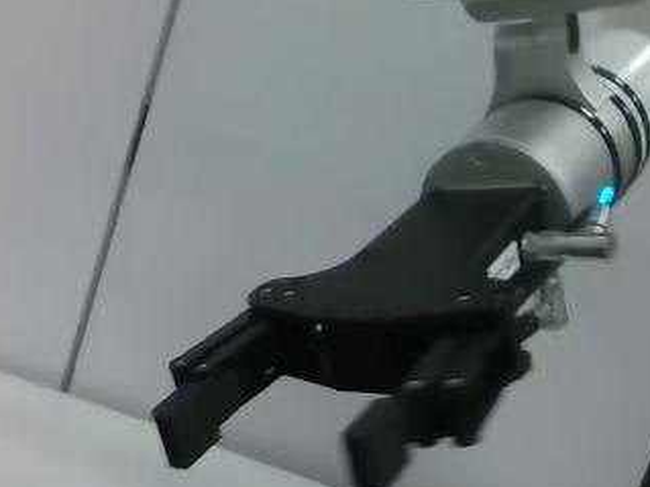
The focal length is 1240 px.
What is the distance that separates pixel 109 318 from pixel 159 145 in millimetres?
123

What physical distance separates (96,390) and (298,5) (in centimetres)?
28.9

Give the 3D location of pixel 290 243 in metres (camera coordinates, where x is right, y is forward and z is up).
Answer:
(-0.022, 0.809, 0.000)

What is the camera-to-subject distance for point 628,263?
79.7 centimetres

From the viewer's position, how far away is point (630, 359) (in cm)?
81.0

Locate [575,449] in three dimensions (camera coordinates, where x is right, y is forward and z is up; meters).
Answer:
(0.165, 0.822, -0.136)

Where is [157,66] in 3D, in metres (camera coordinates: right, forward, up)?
(-0.106, 0.794, 0.113)

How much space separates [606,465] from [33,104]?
442mm

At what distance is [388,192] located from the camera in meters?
0.799

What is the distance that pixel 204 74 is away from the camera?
793 mm

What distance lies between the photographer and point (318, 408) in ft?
2.717

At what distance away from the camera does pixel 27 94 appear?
0.804 meters

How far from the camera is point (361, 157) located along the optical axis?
796mm

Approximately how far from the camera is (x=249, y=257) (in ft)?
2.667

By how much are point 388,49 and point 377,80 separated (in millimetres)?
19

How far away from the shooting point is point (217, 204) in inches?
31.81

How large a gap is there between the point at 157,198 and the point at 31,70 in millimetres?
114

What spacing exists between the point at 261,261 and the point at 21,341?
0.176m
